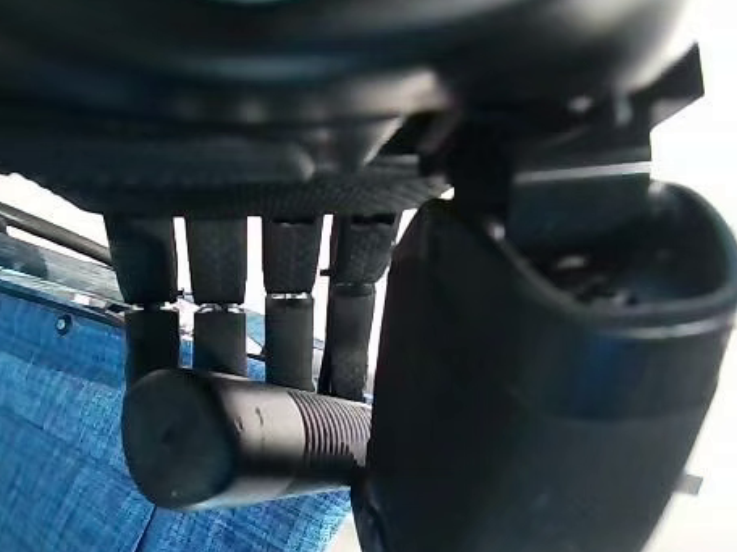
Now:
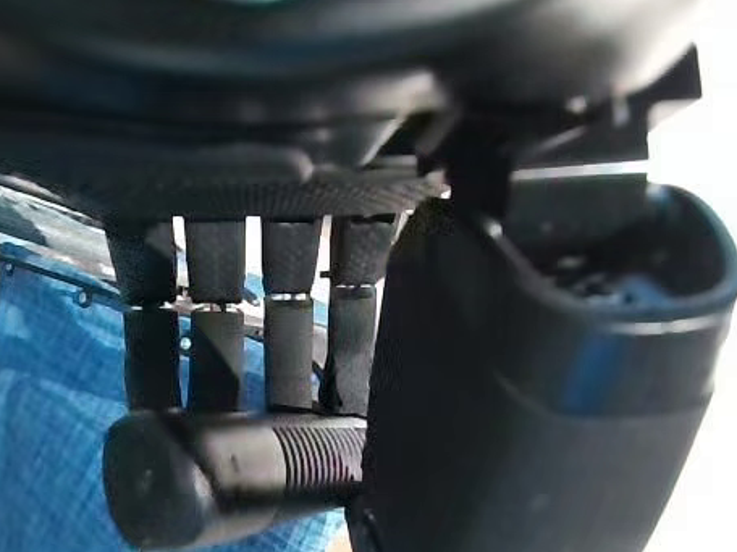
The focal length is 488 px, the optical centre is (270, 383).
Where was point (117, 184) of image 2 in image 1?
on the gripper
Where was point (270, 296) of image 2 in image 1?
on the gripper
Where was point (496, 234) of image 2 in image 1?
on the gripper
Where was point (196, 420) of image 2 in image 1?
on the gripper
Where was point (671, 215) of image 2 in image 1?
on the gripper
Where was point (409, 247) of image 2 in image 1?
on the gripper
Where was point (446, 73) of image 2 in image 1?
on the gripper
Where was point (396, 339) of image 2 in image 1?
on the gripper
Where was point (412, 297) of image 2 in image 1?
on the gripper
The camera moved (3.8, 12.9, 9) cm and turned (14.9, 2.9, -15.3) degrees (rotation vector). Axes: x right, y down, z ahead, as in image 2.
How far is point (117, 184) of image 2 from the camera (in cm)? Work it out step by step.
Same point in image 1: it moves with the camera, so can't triangulate
Depth by eye ≈ 6.6 cm
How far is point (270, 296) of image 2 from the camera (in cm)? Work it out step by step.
Same point in image 1: it moves with the camera, so can't triangulate
Depth by eye ≈ 14.8 cm
